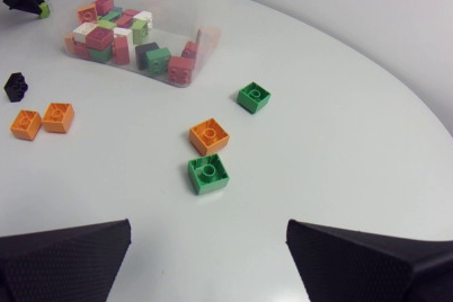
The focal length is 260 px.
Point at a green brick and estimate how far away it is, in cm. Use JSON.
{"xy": [207, 172], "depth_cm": 26.8}
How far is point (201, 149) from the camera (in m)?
0.276
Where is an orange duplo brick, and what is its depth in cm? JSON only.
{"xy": [207, 134], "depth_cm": 28.7}
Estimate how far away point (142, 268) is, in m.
0.213
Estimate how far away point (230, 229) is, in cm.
24.5
